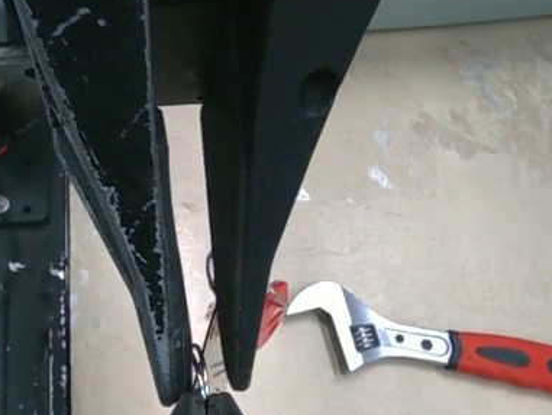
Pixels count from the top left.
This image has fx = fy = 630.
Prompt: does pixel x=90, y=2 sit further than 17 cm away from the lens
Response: no

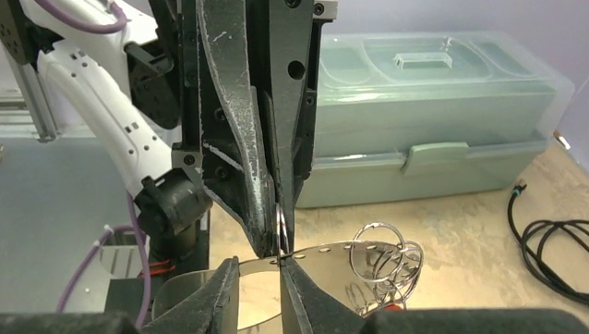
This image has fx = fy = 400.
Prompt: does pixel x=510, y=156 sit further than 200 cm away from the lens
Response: no

